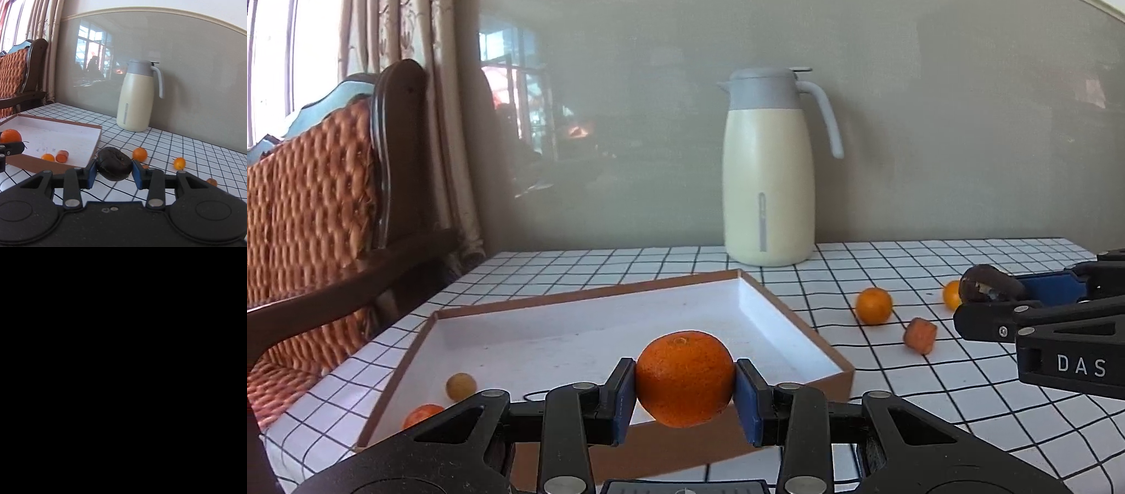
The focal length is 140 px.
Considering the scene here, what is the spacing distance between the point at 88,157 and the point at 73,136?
0.120 m

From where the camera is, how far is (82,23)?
63.8cm

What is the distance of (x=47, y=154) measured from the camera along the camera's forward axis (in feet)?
0.915

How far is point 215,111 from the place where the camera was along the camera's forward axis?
52.8 centimetres

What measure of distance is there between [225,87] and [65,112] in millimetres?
745

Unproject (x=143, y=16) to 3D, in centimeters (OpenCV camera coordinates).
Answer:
(10.2, -50.4, 52.6)

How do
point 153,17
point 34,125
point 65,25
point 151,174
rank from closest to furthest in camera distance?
1. point 151,174
2. point 34,125
3. point 153,17
4. point 65,25

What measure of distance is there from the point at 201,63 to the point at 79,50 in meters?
0.623

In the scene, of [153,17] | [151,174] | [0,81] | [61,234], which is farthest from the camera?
[0,81]

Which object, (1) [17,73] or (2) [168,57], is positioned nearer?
(2) [168,57]

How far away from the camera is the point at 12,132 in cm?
16.8

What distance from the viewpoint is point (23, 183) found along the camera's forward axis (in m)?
0.062

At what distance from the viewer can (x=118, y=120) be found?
56.3cm

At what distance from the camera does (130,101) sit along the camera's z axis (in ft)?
1.675

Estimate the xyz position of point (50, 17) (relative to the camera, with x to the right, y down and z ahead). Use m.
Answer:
(-0.448, -0.682, 0.616)

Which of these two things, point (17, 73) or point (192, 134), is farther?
point (17, 73)

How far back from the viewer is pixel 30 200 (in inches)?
1.88

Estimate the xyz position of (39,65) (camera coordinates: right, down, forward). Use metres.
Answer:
(-0.498, -0.357, 0.699)

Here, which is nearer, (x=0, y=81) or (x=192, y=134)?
(x=192, y=134)

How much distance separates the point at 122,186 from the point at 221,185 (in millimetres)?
271

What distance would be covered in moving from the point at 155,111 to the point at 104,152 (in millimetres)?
529

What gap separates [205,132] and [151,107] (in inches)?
11.19

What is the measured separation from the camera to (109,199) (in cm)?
23.5
